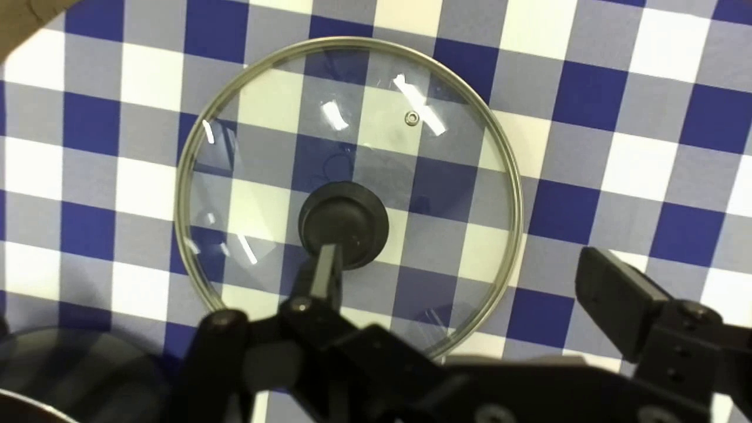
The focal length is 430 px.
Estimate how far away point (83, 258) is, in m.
0.334
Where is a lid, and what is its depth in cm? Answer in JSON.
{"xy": [348, 109], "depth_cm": 29.8}
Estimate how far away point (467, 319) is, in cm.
31.7
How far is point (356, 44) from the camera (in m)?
0.286
